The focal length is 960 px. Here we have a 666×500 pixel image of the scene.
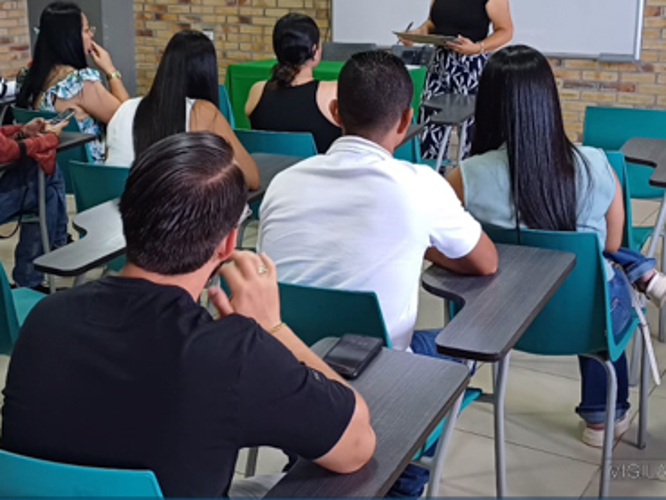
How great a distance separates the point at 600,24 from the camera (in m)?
6.52

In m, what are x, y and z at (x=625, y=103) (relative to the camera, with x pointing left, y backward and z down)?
(-1.99, -6.58, -1.00)

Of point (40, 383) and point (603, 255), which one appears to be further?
point (603, 255)

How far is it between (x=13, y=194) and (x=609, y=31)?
4.36m

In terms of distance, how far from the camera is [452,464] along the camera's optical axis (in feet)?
9.15

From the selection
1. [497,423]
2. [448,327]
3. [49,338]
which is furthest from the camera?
[497,423]

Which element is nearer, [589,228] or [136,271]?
[136,271]

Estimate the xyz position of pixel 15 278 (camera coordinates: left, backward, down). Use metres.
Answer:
(1.32, -3.96, 0.12)

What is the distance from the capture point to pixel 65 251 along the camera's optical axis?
2.42m

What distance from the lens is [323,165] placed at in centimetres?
208

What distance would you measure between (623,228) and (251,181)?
113 cm

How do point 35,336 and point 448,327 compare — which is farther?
point 448,327

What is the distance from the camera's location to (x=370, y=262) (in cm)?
205

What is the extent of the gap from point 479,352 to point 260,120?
2.31 meters

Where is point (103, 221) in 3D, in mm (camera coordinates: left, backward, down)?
(642, -2670, -81)

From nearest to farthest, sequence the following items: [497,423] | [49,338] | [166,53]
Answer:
[49,338], [497,423], [166,53]

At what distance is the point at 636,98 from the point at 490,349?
17.3ft

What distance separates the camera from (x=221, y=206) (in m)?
1.39

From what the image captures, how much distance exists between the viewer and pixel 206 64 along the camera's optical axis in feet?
10.6

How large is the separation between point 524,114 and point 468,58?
2.78 m

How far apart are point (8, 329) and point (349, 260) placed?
102cm

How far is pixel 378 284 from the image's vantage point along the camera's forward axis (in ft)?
6.77

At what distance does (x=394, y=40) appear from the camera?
24.1 ft
